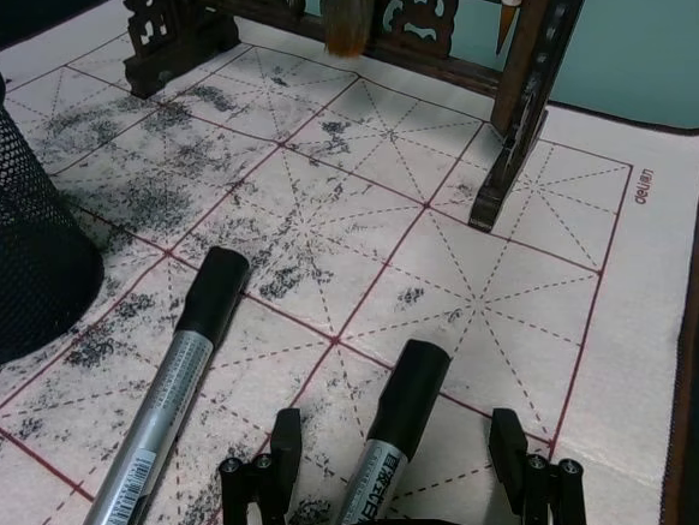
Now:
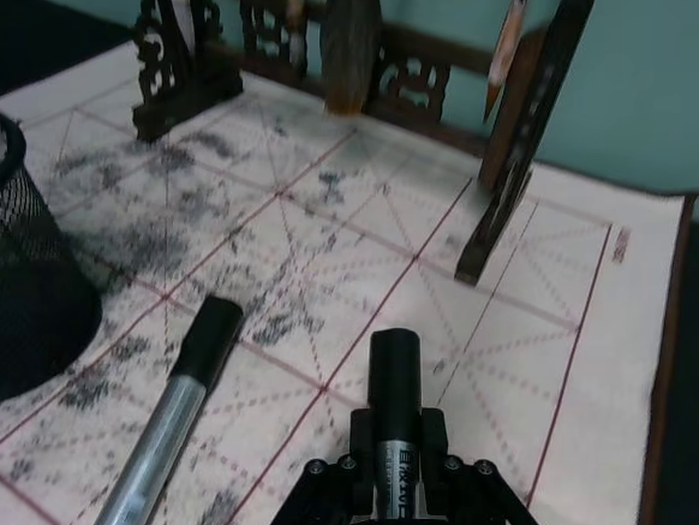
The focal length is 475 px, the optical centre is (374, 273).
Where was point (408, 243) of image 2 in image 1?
[419, 190]
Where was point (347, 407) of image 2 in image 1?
[360, 360]
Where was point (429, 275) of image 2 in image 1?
[441, 222]
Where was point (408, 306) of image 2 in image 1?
[421, 255]
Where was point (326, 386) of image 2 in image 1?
[337, 338]
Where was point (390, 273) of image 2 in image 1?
[401, 221]
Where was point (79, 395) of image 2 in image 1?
[84, 354]
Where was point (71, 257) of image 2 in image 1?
[69, 215]
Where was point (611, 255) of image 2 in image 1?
[633, 197]
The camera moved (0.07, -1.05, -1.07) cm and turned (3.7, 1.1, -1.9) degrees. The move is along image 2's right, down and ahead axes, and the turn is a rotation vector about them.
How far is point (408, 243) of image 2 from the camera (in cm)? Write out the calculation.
Same point in image 1: (419, 190)
Lens distortion: small
With the camera's turn undone = (419, 190) rotated by (-3.7, -1.1, 1.9) degrees = (412, 223)
Disparity in y = 223 - 243 = -20 px
Pixels from centre = 223 - 273 = -50 px
Depth = (focal length × move down - pixels from centre × move ahead) / disparity = (475 × (-1.05) - (-50) × (-1.07)) / (-20) = (-498.75 - 53.5) / (-20) = -552.25 / (-20) = 27.6 cm
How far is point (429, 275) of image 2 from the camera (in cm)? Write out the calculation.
Same point in image 1: (441, 222)
Lens distortion: small
With the camera's turn undone = (441, 222) rotated by (-3.7, -1.1, 1.9) degrees = (433, 255)
Disparity in y = 255 - 275 = -20 px
Pixels from centre = 255 - 273 = -18 px
Depth = (focal length × move down - pixels from centre × move ahead) / disparity = (475 × (-1.05) - (-18) × (-1.07)) / (-20) = (-498.75 - 19.26) / (-20) = -518.01 / (-20) = 25.9 cm
